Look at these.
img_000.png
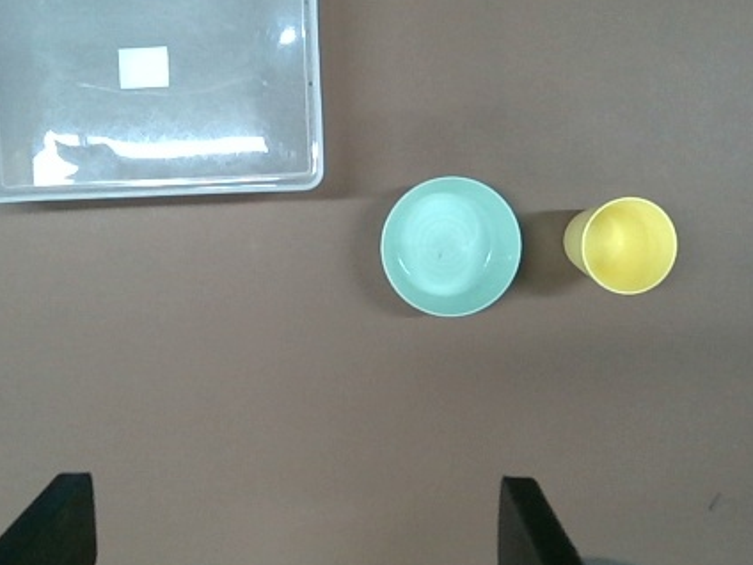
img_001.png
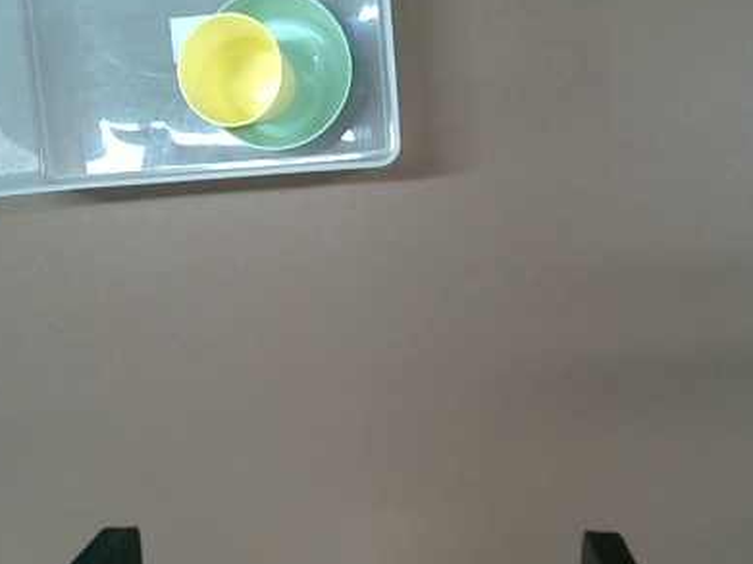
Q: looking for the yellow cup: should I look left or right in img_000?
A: Right
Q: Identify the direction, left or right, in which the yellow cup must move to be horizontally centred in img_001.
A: Right
